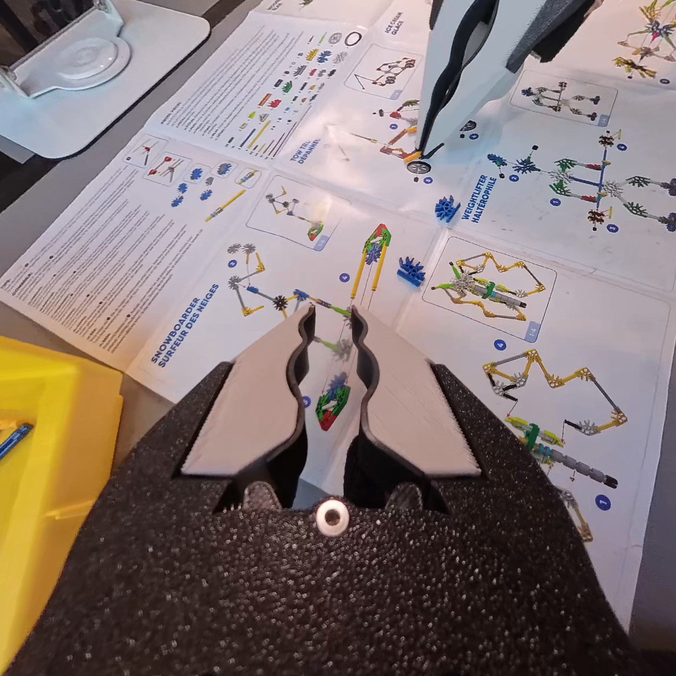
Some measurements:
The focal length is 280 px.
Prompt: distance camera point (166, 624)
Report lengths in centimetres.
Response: 4.0 cm

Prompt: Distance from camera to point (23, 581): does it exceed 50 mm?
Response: yes

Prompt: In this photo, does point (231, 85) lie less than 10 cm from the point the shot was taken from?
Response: no

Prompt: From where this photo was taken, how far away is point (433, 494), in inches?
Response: 2.5 in

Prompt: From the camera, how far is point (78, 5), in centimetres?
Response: 160.2 cm

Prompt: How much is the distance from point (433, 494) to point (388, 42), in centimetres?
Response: 38.5 cm

